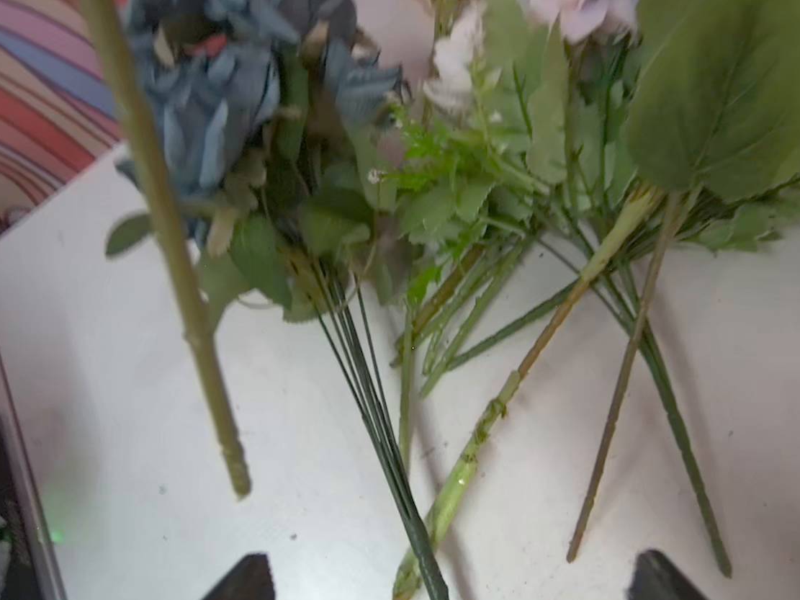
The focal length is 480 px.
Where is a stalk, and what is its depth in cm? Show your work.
Pixel: (675, 201)
Edge pixels: (572, 561), (678, 194)
Span in the image = sqrt((678 - 572)**2 + (561 - 194)**2) = 382 px
Actual span ~ 16.8 cm
Distance from the camera = focal length * actual span / span in the image = 480 * 16.8 / 382 = 21.1 cm
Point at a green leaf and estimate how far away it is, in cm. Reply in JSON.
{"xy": [732, 96], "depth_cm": 19.4}
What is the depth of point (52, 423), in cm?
32.8
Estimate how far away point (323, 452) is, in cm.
28.1
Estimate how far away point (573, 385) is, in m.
0.266
